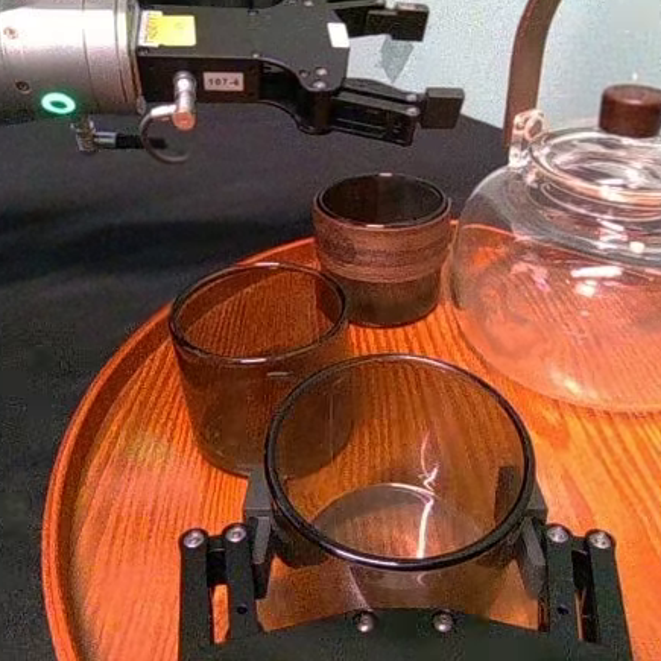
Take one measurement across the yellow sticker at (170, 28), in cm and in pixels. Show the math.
Physical size ≈ 2.4 cm
Endpoints: (142, 28), (195, 28)
Size in the image = 195 − 142 = 53 px
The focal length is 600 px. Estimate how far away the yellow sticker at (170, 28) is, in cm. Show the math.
Distance from the camera = focal length × physical size ÷ size in the image = 600 × 2.4 ÷ 53 = 27.2 cm
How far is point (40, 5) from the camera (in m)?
0.25
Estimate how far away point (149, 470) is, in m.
0.23
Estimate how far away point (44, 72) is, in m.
0.26
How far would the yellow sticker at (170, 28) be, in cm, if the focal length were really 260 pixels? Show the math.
Distance from the camera = focal length × physical size ÷ size in the image = 260 × 2.4 ÷ 53 = 11.8 cm
